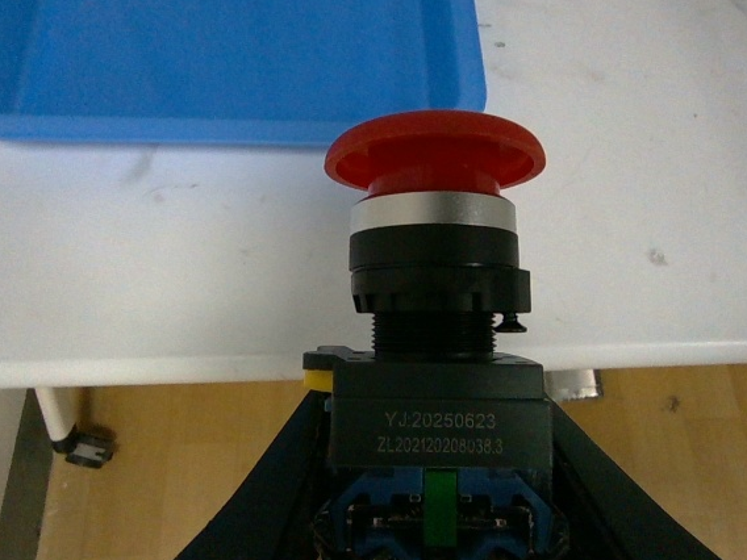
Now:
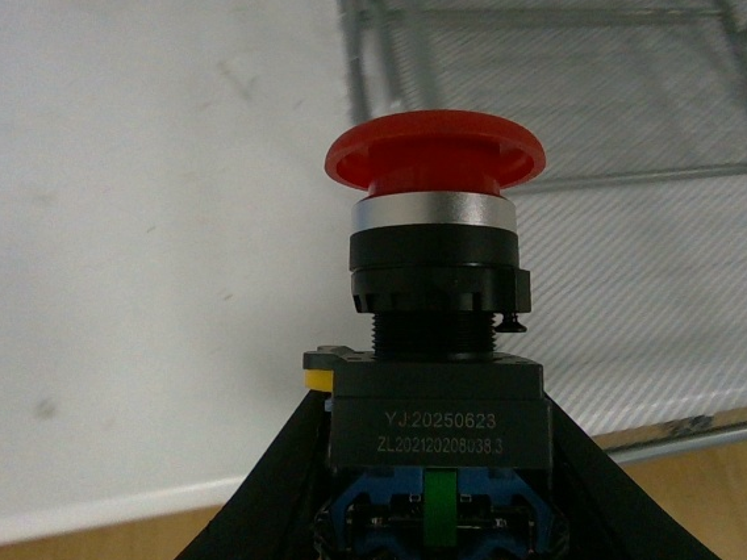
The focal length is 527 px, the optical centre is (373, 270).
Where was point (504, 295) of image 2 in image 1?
on the gripper
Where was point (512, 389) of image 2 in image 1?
on the gripper
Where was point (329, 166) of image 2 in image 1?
on the gripper
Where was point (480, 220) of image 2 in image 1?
moved
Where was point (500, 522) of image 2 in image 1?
on the gripper
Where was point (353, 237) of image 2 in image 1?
on the gripper
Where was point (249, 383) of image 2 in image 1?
hidden
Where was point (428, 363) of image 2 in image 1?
on the gripper
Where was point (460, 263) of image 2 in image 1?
moved
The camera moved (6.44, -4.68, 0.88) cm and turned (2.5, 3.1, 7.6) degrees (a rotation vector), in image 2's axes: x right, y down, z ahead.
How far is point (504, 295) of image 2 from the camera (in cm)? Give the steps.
Match in image 1: it moves with the camera, so can't triangulate
Depth by eye ≈ 8.0 cm
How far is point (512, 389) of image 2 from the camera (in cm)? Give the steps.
Match in image 1: it moves with the camera, so can't triangulate
Depth by eye ≈ 7.3 cm
